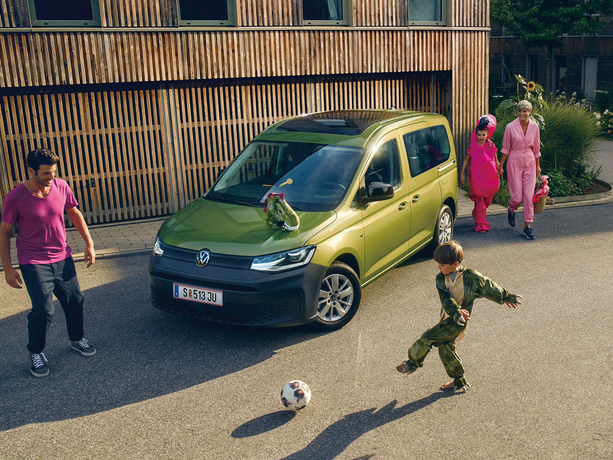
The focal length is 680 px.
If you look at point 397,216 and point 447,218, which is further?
point 447,218

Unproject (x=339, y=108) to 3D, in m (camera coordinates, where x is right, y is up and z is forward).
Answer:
(0.62, 2.33, 13.02)

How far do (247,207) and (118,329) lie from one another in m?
1.80

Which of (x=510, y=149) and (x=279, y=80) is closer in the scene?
(x=510, y=149)

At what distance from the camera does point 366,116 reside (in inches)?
336

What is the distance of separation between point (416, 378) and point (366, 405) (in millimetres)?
658

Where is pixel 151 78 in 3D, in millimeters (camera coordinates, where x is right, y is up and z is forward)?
(-2509, 2450, 11164)

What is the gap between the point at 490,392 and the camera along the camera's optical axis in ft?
18.1

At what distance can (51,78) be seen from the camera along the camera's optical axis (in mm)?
10528

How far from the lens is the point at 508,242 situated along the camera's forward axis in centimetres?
986

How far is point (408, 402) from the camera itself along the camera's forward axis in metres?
5.40

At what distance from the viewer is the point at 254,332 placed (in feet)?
22.4

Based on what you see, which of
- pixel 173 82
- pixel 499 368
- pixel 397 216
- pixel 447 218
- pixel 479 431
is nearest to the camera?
pixel 479 431

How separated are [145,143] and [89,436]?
23.3 ft

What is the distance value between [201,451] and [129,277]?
4.27 metres

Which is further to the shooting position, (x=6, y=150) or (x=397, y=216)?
(x=6, y=150)

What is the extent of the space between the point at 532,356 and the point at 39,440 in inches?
164

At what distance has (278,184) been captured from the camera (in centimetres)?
735

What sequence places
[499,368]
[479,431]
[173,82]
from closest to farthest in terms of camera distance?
[479,431] → [499,368] → [173,82]

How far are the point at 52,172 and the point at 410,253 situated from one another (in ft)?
13.7

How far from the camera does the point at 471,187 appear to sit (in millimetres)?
10212

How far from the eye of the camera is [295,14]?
12.2 metres

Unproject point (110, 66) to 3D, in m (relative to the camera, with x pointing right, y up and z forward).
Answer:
(-3.08, 2.58, 10.88)
